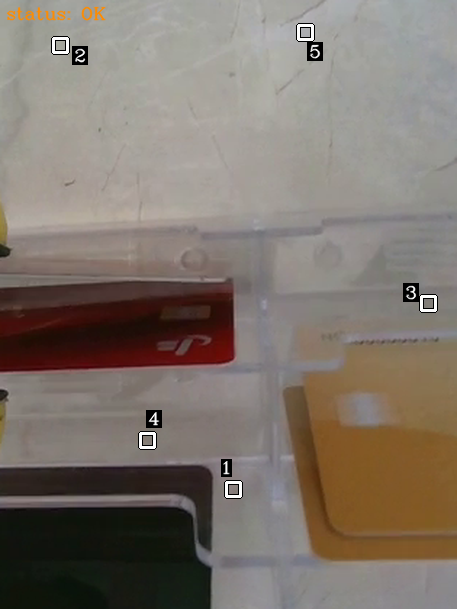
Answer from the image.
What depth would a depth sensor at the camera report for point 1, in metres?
The range from the camera to point 1 is 0.158 meters.
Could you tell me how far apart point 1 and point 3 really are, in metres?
Point 1 and point 3 are 0.073 meters apart.
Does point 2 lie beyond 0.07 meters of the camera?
Yep
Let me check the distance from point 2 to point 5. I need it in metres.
Taking depth into account, point 2 and point 5 are 0.064 meters apart.
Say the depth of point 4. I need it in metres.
The range from the camera to point 4 is 0.157 meters.
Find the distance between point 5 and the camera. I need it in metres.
Point 5 is at a depth of 0.149 meters.
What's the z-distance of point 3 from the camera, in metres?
The distance between the lens and point 3 is 0.153 meters.
